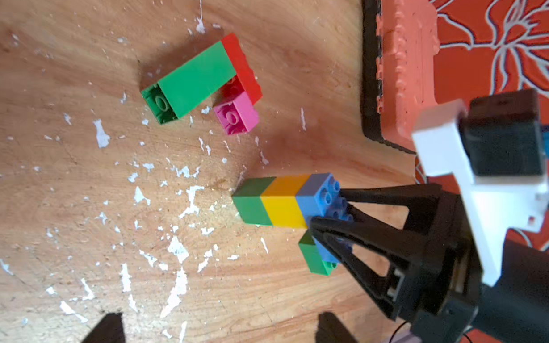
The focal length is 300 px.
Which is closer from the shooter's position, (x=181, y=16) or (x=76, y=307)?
(x=76, y=307)

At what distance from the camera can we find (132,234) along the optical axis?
0.719 feet

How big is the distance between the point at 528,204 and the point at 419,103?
1.285 ft

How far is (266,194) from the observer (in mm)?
271

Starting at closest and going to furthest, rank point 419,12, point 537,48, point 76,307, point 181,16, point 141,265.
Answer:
point 76,307 → point 141,265 → point 181,16 → point 419,12 → point 537,48

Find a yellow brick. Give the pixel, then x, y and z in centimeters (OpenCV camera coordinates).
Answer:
[284,199], at (0.6, 2.2, 26.1)

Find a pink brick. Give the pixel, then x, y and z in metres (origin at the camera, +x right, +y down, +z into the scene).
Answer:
(236, 116), at (-0.037, -0.048, 0.276)

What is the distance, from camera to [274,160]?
0.350 m

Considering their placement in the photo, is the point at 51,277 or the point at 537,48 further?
the point at 537,48

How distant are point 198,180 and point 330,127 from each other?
0.769 ft

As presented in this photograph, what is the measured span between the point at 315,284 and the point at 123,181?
273mm

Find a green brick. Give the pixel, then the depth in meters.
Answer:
[250,201], 0.284 meters

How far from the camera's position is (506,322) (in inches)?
8.50

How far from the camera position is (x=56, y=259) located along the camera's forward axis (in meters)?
0.179

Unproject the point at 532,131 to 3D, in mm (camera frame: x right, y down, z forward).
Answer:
(111, -17, 157)

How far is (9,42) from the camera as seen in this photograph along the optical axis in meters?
0.160

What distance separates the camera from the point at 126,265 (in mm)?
215

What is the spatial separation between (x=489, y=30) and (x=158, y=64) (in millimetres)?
718

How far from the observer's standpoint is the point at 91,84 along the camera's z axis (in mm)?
198

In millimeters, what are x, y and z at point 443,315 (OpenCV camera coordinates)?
(93, 77, 197)
